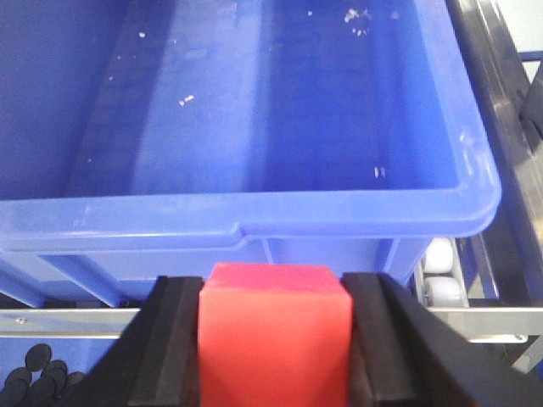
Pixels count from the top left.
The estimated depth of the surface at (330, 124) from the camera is 436 millimeters.
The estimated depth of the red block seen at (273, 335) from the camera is 94 millimeters.
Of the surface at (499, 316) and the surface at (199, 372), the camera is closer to the surface at (199, 372).
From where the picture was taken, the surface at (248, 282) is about 98 millimeters away.
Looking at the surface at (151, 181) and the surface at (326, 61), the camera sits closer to the surface at (151, 181).
